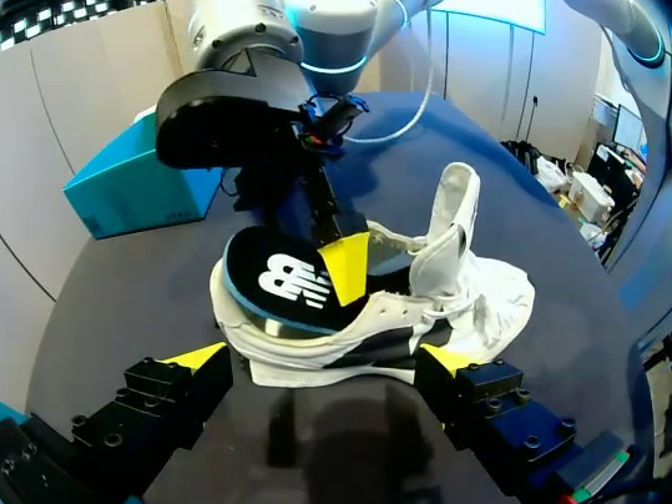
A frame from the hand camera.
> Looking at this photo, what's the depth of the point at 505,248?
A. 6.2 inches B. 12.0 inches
B.
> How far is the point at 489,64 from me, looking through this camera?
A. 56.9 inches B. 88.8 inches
A.
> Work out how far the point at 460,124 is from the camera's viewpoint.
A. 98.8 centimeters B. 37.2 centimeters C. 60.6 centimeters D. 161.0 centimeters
C.
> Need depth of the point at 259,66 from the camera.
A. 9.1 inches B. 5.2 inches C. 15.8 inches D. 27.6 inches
B.
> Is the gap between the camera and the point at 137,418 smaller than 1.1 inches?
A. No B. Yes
A.
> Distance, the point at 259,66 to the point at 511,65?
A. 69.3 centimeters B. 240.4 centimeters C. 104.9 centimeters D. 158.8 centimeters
B.
